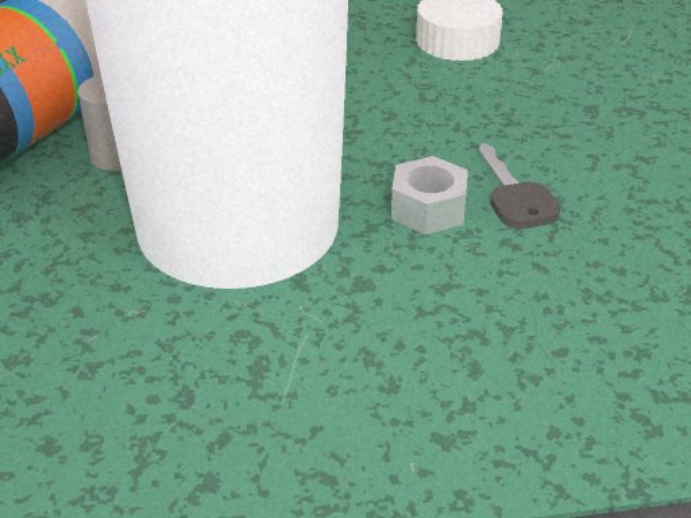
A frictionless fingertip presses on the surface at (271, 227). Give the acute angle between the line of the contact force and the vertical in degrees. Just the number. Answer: 87
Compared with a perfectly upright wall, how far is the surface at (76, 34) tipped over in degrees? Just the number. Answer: 37
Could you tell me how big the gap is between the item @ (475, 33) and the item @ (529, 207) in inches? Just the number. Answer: 3
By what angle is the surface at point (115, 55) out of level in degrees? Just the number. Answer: 88
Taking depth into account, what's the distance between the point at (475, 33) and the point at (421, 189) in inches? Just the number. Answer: 4
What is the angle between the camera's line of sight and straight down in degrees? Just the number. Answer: 51
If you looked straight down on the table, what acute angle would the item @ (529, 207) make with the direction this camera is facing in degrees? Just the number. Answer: 16
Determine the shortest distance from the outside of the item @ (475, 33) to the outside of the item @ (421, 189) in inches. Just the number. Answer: 4
